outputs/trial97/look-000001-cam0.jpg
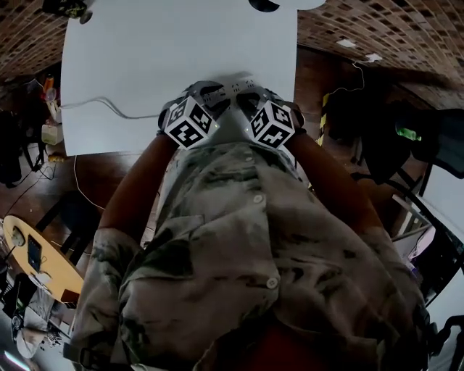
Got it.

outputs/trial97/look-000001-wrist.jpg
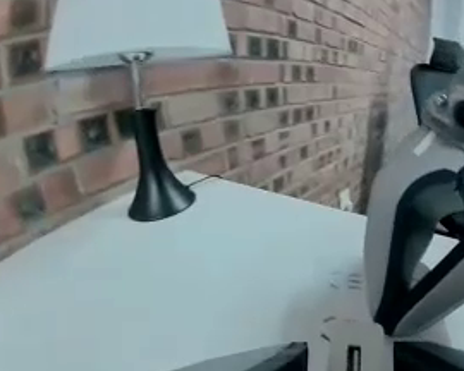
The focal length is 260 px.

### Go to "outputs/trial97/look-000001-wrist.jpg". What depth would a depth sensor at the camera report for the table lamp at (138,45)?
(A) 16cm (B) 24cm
(B)

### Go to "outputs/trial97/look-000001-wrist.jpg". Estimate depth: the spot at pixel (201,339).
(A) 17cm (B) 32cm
(A)

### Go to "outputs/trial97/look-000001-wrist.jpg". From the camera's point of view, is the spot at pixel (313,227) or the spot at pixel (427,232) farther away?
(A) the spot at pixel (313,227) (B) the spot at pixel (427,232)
(A)

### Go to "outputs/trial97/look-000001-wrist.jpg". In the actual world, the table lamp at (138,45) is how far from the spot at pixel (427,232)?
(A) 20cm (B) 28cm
(B)

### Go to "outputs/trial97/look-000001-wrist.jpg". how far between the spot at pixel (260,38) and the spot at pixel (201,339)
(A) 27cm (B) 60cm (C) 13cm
(B)

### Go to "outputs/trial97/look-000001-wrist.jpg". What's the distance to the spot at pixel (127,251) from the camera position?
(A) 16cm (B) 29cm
(B)

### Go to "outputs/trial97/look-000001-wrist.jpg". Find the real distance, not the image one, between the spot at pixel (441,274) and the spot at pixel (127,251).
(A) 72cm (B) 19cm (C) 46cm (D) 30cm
(D)

